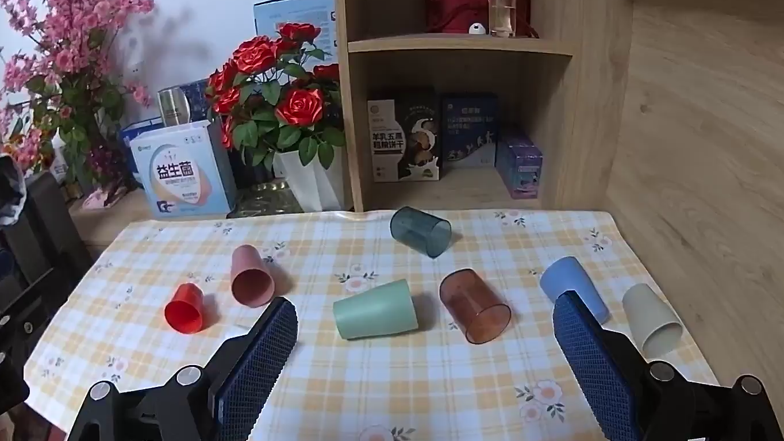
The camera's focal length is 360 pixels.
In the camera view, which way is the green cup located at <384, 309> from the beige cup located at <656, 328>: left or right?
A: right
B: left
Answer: B
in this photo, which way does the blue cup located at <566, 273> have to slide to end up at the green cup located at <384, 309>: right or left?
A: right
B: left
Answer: B
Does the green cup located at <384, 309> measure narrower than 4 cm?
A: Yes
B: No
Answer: B
